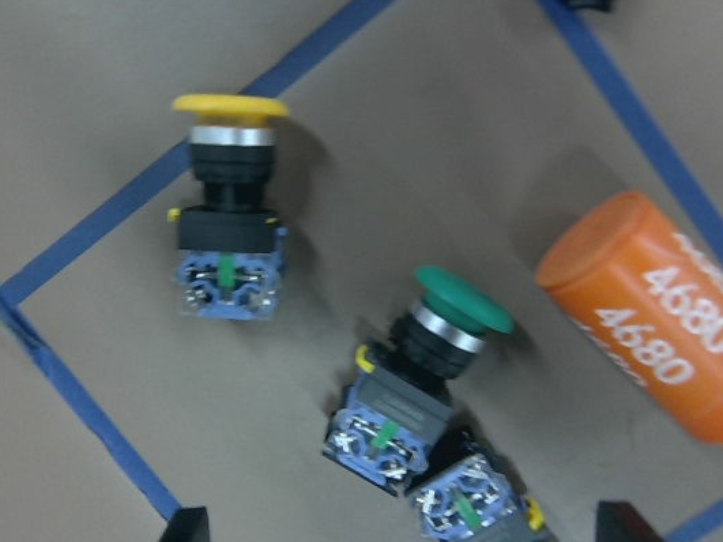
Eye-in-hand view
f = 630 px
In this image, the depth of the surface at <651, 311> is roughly 199mm.
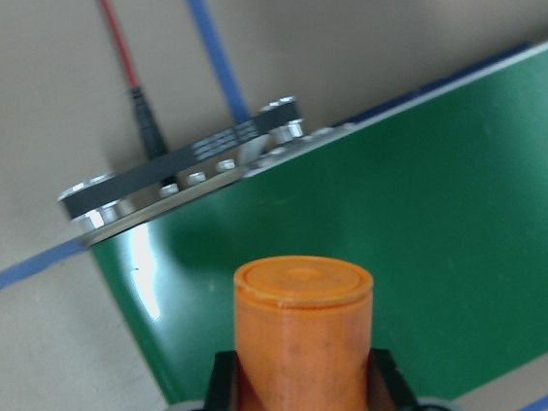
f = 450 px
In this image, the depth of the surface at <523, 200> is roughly 226mm.
